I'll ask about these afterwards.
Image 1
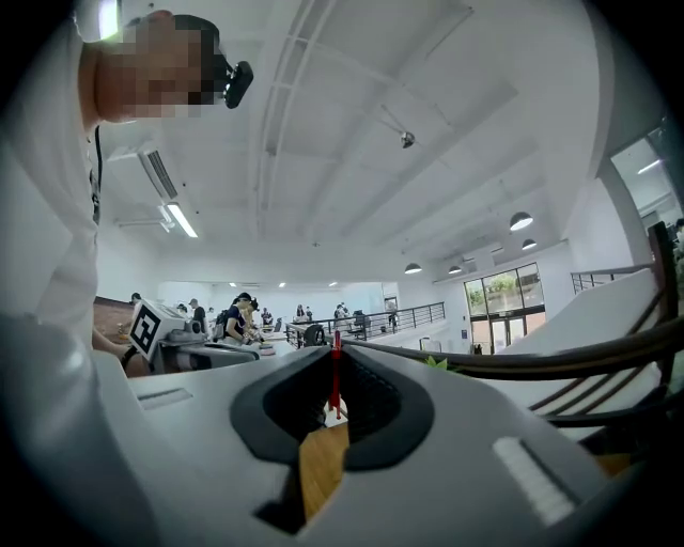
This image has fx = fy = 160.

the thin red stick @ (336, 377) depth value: 0.3 ft
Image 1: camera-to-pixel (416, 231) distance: 16.0 ft
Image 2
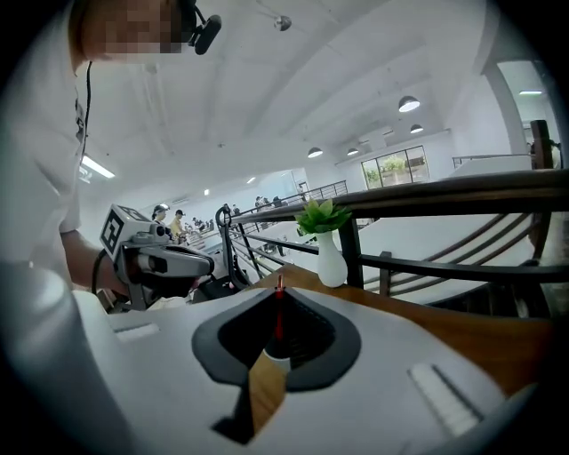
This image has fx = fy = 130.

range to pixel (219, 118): 9.2 ft
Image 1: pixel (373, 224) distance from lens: 15.3 ft
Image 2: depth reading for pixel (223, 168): 13.3 ft
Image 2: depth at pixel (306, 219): 1.3 ft
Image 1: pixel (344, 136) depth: 6.9 ft
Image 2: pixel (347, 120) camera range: 13.4 ft
